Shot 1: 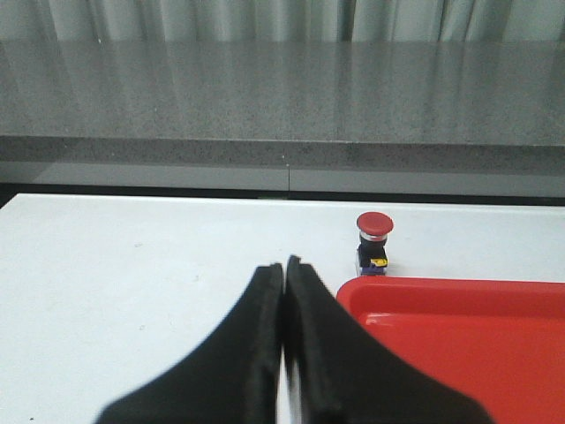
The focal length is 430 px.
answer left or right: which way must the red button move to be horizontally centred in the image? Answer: left
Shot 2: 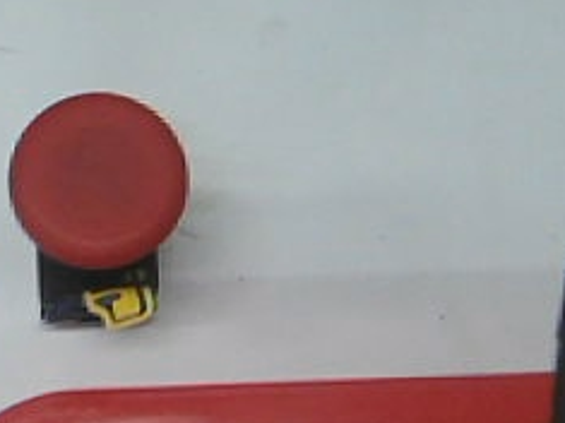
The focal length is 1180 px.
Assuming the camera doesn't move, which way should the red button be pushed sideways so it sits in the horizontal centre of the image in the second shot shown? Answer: right
